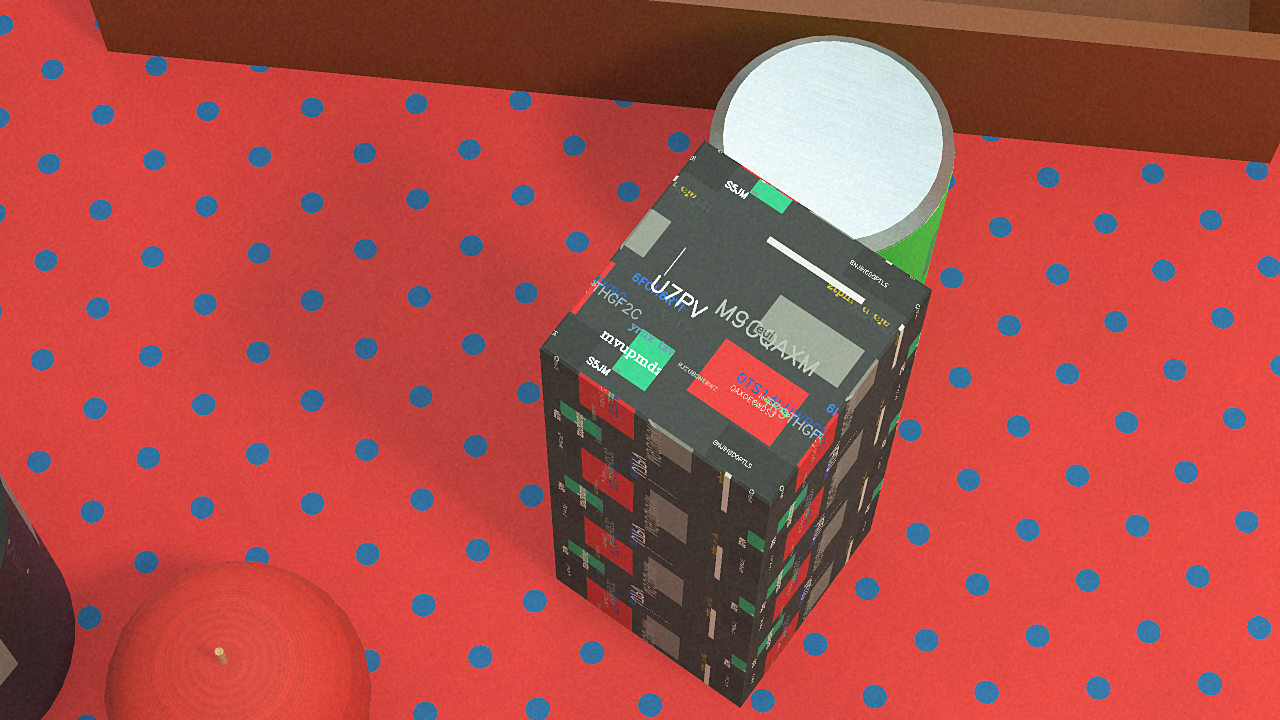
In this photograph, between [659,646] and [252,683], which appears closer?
[252,683]

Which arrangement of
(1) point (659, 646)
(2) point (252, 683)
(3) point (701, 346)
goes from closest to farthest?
(3) point (701, 346), (2) point (252, 683), (1) point (659, 646)

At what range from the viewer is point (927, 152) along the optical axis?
0.886 m

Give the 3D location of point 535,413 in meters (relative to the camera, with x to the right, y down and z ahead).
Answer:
(-0.034, 0.018, 0.972)

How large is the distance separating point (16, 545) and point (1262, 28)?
44.6 centimetres

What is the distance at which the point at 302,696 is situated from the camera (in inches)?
34.20

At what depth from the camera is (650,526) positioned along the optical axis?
831mm

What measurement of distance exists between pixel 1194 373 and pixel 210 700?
34.3cm

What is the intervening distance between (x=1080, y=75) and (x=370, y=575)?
0.281 metres

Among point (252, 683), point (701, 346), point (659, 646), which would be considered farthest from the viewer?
point (659, 646)

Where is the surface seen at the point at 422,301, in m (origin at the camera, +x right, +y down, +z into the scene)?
(-0.073, -0.020, 0.986)

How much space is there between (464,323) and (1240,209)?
26.5 centimetres

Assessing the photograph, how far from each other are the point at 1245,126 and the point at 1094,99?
52 mm

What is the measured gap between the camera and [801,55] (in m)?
0.897

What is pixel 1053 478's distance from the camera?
965mm

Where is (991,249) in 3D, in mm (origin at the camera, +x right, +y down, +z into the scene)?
(118, -37, 994)

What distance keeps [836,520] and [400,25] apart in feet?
0.770

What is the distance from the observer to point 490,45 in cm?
98.5

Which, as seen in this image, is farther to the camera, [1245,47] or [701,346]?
[1245,47]

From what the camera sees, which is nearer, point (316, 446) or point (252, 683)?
point (252, 683)

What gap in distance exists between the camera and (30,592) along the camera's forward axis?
870mm

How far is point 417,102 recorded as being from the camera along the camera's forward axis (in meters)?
1.013

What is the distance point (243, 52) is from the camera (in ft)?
3.310
